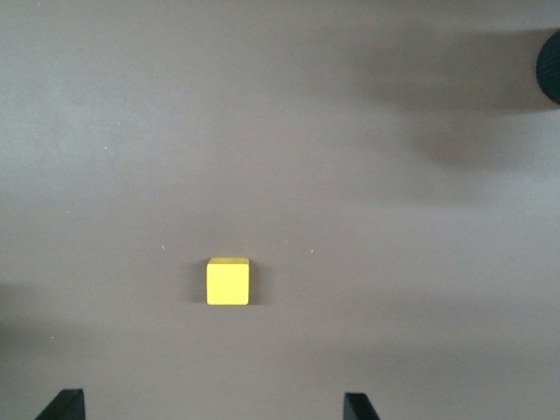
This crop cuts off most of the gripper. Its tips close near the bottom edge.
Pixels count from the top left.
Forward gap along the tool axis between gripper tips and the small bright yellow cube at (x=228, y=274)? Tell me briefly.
Around 36.1 centimetres forward.

